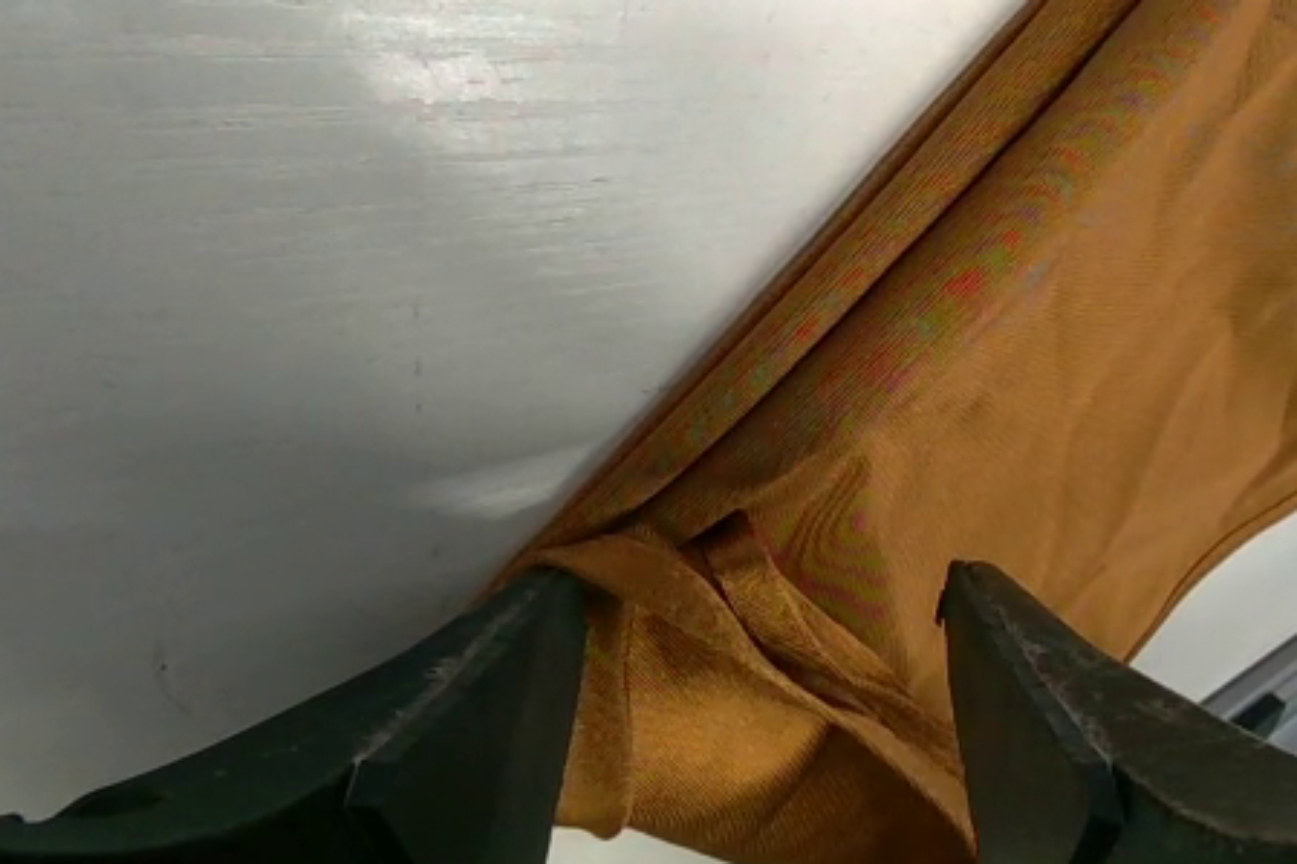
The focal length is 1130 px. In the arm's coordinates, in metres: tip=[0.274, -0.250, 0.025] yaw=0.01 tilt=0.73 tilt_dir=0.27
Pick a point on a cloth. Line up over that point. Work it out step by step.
Cloth: at (1055, 353)
Where the gripper would land: (686, 515)
Offset right in the image: about 0.081 m
Offset up in the image: about -0.011 m (as if seen from straight overhead; perspective puts the point's pixel above the landing spot)
Image right, in the arm's axes = (cos(yaw), sin(yaw)) = (cos(0.01), sin(0.01)) = (1.000, 0.010)
Image up, in the arm's axes = (-sin(yaw), cos(yaw)) = (-0.010, 1.000)
Move = offset right * image right + offset up * image up = 0.081 * (1.000, 0.010) + (-0.011) * (-0.010, 1.000) = (0.081, -0.010) m
Target = tip + move = (0.274, -0.250) + (0.081, -0.010) = (0.355, -0.260) m
Distance to move = sqrt(0.081^2 + (-0.010)^2) = 0.082 m
Lined up before the move (within 0.02 m)? 0.082 >= 0.02, so no
